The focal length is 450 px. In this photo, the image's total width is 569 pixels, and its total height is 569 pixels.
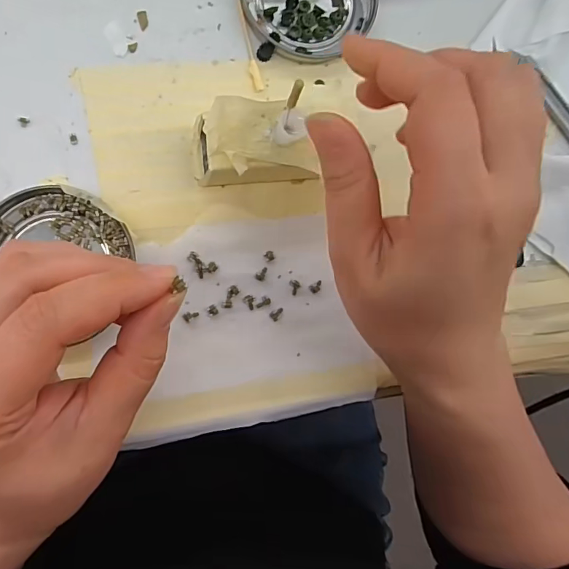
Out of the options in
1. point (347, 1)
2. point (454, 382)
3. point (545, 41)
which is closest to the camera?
point (454, 382)

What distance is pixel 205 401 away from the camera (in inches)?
9.14

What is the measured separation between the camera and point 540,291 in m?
0.294

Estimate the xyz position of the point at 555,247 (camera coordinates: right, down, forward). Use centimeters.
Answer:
(15.6, -2.3, 29.6)

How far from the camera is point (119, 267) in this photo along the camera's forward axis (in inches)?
5.44

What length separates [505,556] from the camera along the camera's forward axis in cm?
27.5

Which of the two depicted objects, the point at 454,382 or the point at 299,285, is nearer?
the point at 454,382

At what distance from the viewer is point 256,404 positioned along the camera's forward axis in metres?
0.241

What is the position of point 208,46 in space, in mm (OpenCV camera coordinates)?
(-44, -135, 240)

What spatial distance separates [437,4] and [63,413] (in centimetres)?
30.7

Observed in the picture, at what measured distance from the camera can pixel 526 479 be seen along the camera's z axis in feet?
0.866

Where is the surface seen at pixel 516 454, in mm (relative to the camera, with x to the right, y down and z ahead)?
(111, 84, 253)

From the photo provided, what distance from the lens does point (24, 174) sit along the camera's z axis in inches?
8.28

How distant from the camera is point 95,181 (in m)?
0.221

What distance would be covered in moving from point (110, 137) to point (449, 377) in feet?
0.649

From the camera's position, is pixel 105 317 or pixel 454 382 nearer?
pixel 105 317

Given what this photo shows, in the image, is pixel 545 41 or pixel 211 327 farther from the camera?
pixel 545 41

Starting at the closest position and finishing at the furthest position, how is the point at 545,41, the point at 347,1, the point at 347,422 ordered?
the point at 347,1, the point at 545,41, the point at 347,422

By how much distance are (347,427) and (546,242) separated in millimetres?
215

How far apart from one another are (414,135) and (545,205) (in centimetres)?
18.0

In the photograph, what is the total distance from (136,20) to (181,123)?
6.3 centimetres

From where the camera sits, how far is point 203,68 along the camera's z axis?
0.787 ft

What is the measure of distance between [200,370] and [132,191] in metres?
0.102
